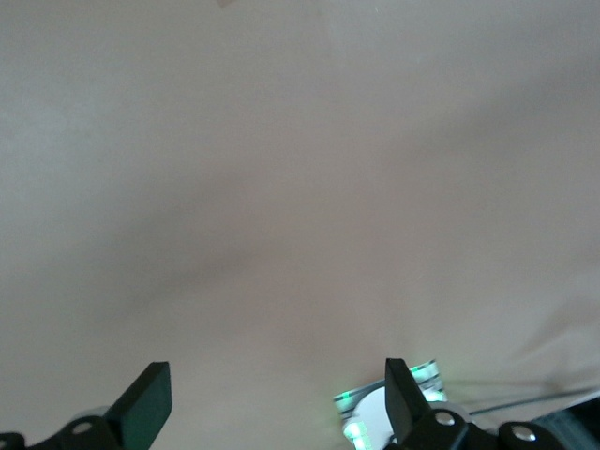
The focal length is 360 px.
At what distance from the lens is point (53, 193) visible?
1.520 feet

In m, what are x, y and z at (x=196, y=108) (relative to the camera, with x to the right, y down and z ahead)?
(-0.130, -0.148, 0.443)

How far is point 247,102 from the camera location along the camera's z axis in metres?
0.45

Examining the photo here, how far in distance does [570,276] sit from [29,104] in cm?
82.9

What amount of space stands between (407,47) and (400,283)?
339 millimetres

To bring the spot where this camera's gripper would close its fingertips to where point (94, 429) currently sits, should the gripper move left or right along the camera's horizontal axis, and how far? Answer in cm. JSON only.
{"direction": "left", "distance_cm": 4.9}

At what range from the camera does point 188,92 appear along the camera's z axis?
435mm

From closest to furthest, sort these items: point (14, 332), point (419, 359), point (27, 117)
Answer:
point (27, 117), point (14, 332), point (419, 359)

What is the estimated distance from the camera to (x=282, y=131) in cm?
46.6

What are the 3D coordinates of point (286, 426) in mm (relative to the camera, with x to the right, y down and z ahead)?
(-31, 367, 673)

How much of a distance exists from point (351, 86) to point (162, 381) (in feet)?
1.34

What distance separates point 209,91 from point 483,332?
591 millimetres

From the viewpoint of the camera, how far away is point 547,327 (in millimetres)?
653

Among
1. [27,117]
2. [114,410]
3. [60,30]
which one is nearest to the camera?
[114,410]

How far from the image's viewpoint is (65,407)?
0.60 metres

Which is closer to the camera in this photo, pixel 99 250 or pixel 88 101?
pixel 88 101

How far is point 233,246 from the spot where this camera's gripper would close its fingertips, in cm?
36.8

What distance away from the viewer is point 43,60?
405 mm

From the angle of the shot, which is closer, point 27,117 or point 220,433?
point 27,117

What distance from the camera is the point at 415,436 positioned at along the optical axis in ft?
0.32

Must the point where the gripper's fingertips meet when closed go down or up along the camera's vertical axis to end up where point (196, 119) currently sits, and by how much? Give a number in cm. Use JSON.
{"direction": "up", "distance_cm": 19.8}

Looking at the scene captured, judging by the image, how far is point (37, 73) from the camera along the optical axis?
0.41 metres

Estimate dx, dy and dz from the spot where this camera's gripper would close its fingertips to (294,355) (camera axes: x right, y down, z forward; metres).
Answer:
(-0.003, 0.151, 0.446)

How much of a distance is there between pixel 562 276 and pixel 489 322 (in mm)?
142

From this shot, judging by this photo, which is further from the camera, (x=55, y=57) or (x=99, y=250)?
(x=99, y=250)

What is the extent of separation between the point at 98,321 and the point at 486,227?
23.82 inches

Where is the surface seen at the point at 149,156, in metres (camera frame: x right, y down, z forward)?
(-0.194, -0.093, 0.459)
